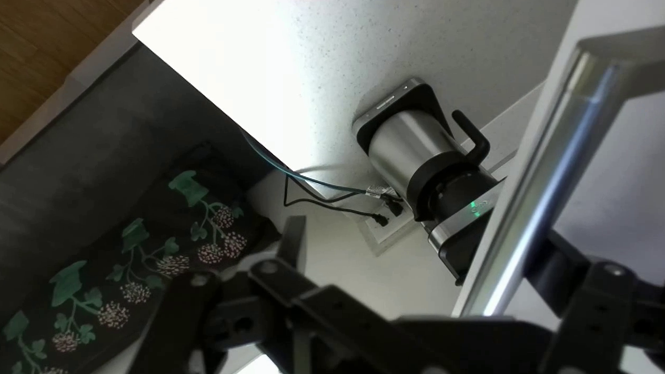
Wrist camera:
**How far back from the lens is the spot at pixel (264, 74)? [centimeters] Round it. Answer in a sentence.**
The distance between the lens and the spot at pixel (264, 74) is 63 centimeters.

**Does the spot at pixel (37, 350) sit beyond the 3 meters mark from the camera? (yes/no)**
No

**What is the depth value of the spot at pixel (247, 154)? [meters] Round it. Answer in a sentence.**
In camera coordinates, the spot at pixel (247, 154) has a depth of 1.16 meters.

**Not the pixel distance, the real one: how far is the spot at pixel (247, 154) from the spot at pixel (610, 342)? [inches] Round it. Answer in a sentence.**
The distance separating the spot at pixel (247, 154) and the spot at pixel (610, 342) is roughly 45 inches.

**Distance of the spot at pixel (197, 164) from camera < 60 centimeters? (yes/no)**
No

